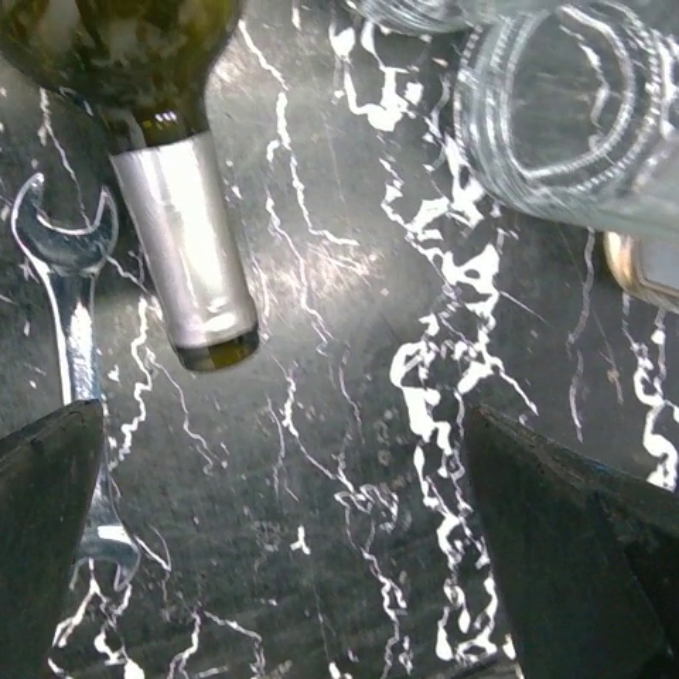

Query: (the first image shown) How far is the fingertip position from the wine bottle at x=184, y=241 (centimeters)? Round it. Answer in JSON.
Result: {"value_cm": 6}
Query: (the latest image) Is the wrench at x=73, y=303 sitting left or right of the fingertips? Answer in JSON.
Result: {"value": "left"}
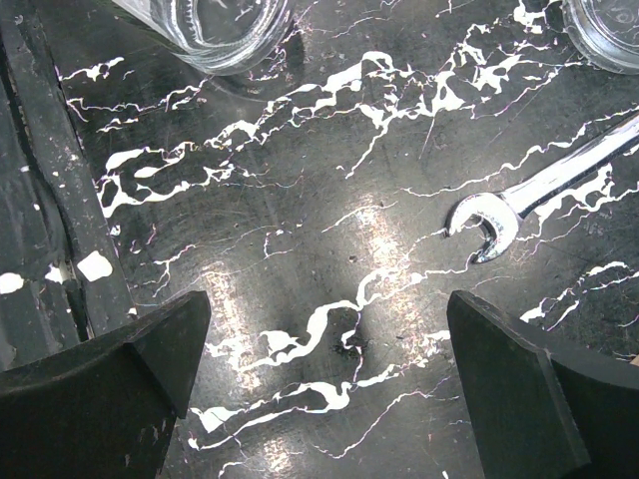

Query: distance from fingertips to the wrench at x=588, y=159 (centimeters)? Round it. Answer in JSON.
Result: {"value_cm": 24}
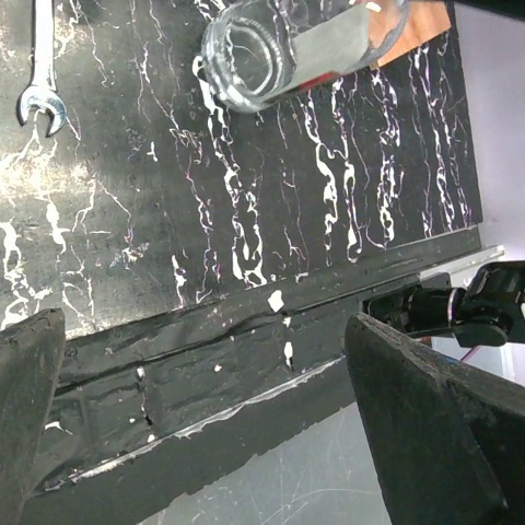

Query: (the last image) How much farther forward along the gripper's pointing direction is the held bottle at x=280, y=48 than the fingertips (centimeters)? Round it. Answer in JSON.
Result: {"value_cm": 33}
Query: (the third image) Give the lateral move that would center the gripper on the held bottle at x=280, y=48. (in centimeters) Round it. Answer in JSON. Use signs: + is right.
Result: {"right_cm": 6}
